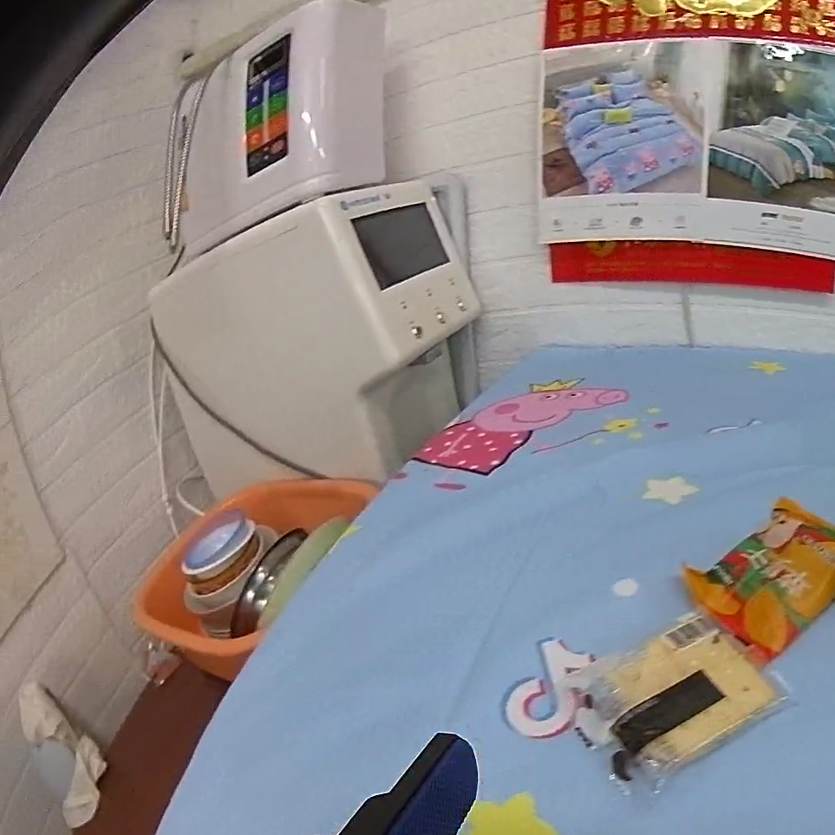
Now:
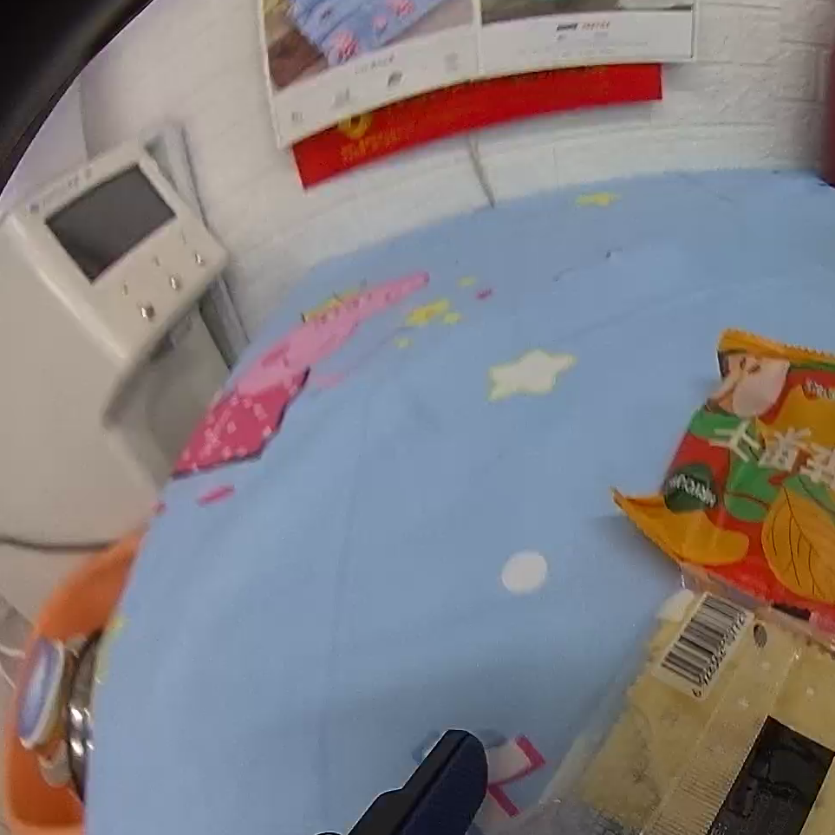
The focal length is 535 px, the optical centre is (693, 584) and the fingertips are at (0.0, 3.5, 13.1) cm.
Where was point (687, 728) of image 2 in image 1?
[663, 661]
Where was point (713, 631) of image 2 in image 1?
[696, 631]
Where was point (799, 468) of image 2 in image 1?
[777, 578]
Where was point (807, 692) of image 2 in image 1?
[727, 670]
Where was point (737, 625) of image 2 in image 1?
[708, 632]
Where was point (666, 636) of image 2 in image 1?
[673, 626]
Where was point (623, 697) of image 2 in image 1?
[645, 644]
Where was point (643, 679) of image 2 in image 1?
[655, 638]
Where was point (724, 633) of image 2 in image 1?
[700, 633]
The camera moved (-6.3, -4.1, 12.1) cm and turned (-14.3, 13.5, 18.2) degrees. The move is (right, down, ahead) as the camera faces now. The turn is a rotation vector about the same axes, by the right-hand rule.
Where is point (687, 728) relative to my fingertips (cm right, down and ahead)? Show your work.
Match in image 1: (663, 661)
Lens distortion: small
Corrected for the turn = (663, 661) rotated by (14.3, -13.5, -18.2) degrees = (540, 555)
Shift in y = 555 - 728 = -173 px
Pixels from centre = 555 - 584 = -29 px
Depth = (focal length × move down - pixels from centre × move ahead) / shift = (535 × (-4.1) - (-29) × 12.1) / (-173) = (-2193.5 - (-350.9)) / (-173) = -1842.6 / (-173) = 10.7 cm
Right of the camera = (x - centre x) × depth / focal length = (687 - 693) × 10.7 / 535 = -0.1 cm
Down from the camera = (y - centre y) × depth / focal length = (728 - 584) × 10.7 / 535 = 2.9 cm
Offset = (right, down, depth) - fingertips = (-0.1, 2.9, 10.7) - (0.0, 3.5, 13.1) = (-0.1, -0.6, -2.4) cm
Is that point where the fingertips would close? maybe
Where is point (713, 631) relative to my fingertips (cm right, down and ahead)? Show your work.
Match in image 1: (696, 631)
Lens distortion: small
Corrected for the turn = (696, 631) rotated by (14.3, -13.5, -18.2) degrees = (562, 515)
Shift in x = 562 - 713 = -151 px
Pixels from centre = 562 - 693 = -131 px
Depth = (focal length × move right - pixels from centre × move ahead) / shift = (535 × (-6.3) - (-131) × 12.1) / (-151) = (-3370.5 - (-1585.1)) / (-151) = -1785.4 / (-151) = 11.8 cm
Right of the camera = (x - centre x) × depth / focal length = (713 - 693) × 11.8 / 535 = 0.4 cm
Down from the camera = (y - centre y) × depth / focal length = (631 - 584) × 11.8 / 535 = 1.0 cm
Offset = (right, down, depth) - fingertips = (0.4, 1.0, 11.8) - (0.0, 3.5, 13.1) = (0.4, -2.5, -1.3) cm
Is that point where the fingertips would close? no
